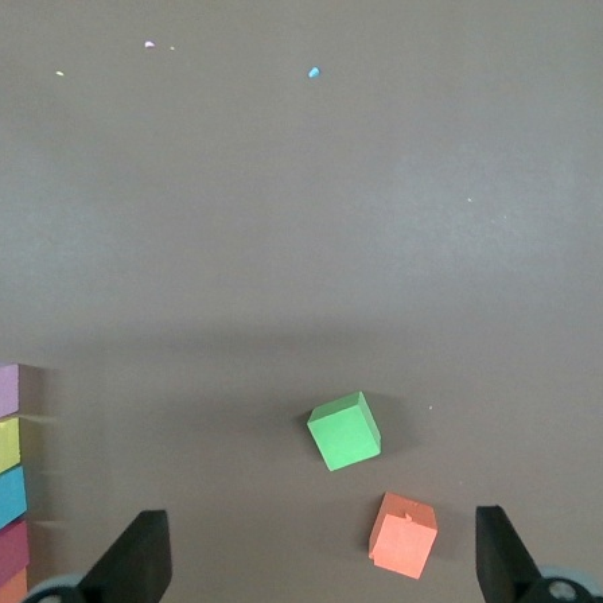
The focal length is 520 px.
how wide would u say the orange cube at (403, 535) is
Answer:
0.068m
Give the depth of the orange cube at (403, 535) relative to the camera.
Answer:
0.567m
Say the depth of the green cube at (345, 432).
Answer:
0.557m
